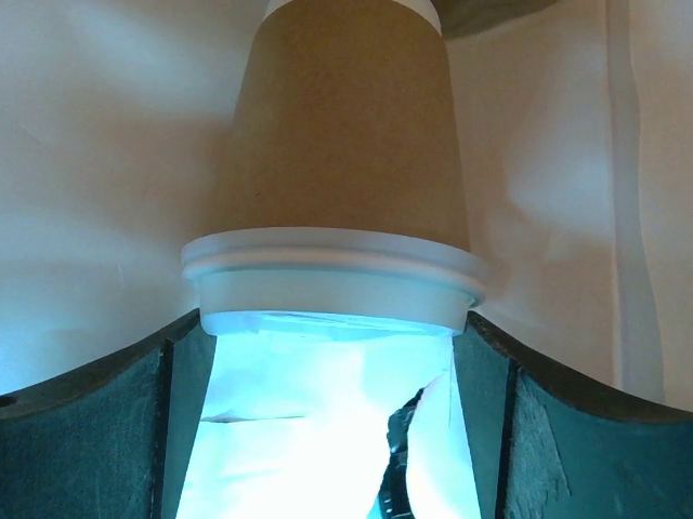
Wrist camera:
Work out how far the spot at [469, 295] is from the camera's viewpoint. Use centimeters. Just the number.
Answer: 11.7
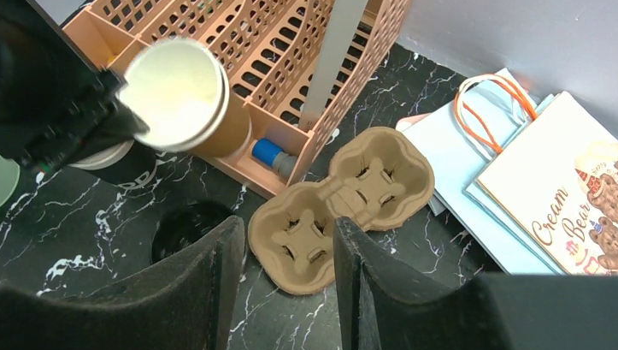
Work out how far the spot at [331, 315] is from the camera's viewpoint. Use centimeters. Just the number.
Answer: 41.2
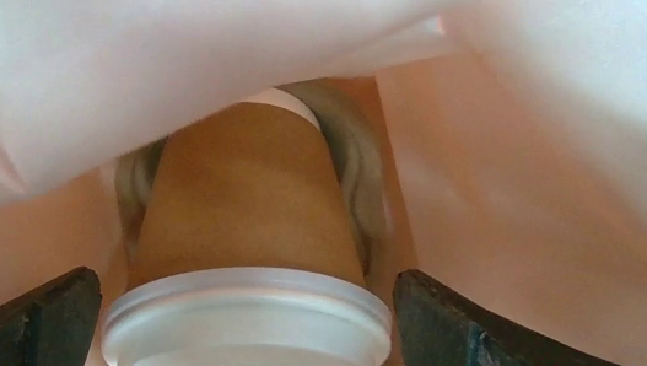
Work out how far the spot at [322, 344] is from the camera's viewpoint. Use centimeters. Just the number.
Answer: 13.1
